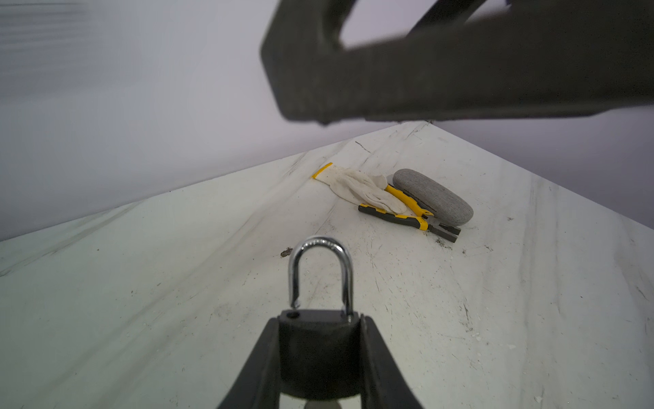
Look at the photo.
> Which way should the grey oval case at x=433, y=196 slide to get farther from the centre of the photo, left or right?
Right.
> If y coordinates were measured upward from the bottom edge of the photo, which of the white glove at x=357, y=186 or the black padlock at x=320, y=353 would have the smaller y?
The black padlock.
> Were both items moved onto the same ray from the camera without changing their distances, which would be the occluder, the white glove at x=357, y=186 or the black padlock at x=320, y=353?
The black padlock.
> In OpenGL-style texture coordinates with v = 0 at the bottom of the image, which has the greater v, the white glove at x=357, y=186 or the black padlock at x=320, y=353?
The white glove.
